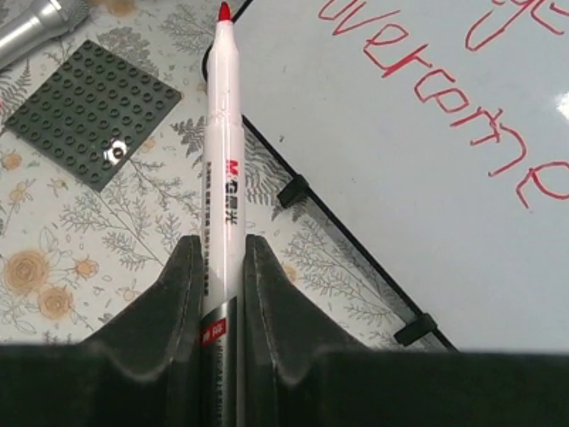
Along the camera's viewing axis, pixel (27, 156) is 0.522 m out.
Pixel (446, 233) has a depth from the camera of 0.436 m.
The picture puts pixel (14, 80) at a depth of 0.555 m.
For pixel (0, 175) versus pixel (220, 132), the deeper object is pixel (0, 175).
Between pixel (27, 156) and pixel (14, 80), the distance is 0.097 m.
